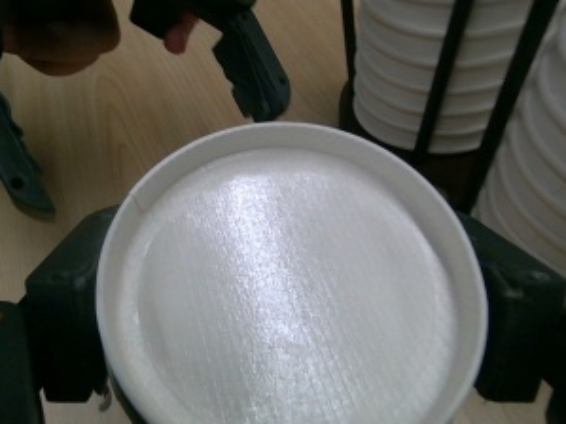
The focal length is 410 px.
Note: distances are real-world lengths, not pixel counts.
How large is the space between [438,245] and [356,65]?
0.567 ft

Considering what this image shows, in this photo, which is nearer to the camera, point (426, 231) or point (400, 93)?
point (426, 231)

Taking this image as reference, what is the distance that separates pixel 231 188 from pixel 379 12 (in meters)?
0.140

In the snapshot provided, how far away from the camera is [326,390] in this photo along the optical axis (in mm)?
66

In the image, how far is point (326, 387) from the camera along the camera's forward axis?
0.219 feet

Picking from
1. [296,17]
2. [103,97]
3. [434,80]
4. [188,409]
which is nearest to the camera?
[188,409]

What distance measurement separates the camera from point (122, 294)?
0.070 metres

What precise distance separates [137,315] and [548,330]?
6.9 cm

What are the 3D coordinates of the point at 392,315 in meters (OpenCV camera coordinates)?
(0.019, 0.018, 0.073)

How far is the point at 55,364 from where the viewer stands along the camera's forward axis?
2.60 inches

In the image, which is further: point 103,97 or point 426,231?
point 103,97

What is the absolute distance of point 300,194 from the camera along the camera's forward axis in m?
0.084

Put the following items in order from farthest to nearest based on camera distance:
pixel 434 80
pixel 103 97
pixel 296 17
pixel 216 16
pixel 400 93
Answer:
pixel 296 17 → pixel 103 97 → pixel 400 93 → pixel 434 80 → pixel 216 16

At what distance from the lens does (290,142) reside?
0.286ft

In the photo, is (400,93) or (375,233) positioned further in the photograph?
(400,93)

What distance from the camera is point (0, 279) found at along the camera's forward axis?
0.747 ft

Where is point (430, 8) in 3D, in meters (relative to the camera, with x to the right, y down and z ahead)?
(0.057, -0.079, 0.165)

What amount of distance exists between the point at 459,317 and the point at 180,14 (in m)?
0.157

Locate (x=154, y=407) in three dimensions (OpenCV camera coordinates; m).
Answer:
(-0.020, 0.030, 0.061)

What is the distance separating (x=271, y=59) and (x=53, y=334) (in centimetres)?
12.5

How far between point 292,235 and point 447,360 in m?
0.033

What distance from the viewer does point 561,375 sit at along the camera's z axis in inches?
2.78

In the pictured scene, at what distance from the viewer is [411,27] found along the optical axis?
0.174m
